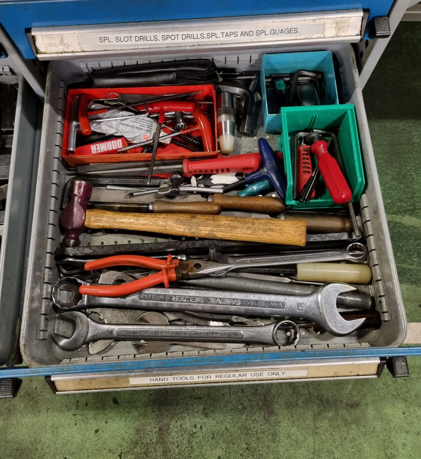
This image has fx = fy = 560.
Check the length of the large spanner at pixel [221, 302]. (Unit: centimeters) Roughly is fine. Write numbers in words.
Forty-three centimetres
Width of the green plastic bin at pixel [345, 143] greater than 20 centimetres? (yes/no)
No
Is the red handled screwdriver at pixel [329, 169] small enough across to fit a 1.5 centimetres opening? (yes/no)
No
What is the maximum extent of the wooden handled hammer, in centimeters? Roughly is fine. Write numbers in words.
Thirty-four centimetres
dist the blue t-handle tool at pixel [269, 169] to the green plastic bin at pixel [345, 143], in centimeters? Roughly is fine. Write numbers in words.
Twelve centimetres
